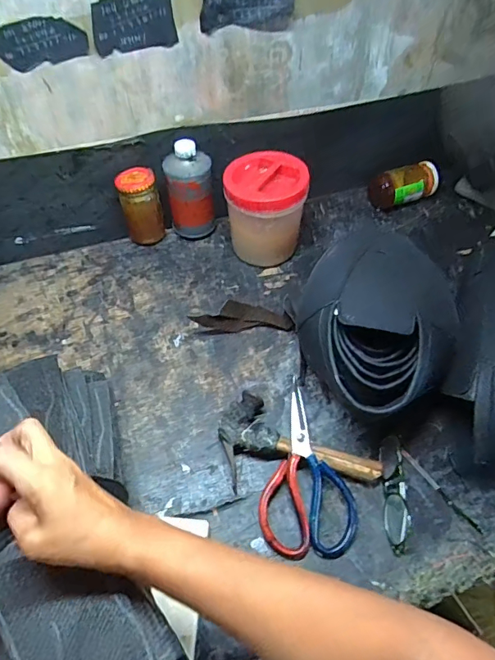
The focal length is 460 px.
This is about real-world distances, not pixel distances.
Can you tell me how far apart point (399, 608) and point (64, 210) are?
0.721 metres

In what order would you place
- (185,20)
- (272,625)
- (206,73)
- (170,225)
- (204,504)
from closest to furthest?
(272,625), (204,504), (185,20), (206,73), (170,225)

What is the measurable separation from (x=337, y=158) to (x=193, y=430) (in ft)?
1.787

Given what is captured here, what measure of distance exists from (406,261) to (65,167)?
516 mm

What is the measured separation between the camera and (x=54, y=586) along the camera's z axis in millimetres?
354

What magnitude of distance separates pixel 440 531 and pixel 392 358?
19.8cm

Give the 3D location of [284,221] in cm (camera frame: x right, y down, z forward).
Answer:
(5.5, -16.1, 67.8)

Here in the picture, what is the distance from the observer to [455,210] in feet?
2.689

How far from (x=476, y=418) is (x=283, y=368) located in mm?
245

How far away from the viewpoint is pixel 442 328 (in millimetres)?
535

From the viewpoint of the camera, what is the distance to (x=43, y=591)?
0.352 m

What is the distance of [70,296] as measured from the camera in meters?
0.706

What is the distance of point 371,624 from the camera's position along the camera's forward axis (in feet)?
0.949

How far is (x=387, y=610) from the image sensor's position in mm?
298

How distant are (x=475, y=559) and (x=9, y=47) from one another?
80.3 cm

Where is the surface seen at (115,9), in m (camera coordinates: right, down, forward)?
(-0.162, -0.396, 0.564)

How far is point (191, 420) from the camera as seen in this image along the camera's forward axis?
0.588 meters

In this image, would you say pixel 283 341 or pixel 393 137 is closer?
pixel 283 341

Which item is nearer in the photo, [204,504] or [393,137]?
[204,504]

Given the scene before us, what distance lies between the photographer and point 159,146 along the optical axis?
72.6 centimetres

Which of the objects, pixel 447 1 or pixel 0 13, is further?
pixel 447 1

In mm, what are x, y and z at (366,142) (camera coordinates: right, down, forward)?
(210, -329, 804)

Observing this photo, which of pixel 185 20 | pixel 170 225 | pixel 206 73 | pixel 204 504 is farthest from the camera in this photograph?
pixel 170 225
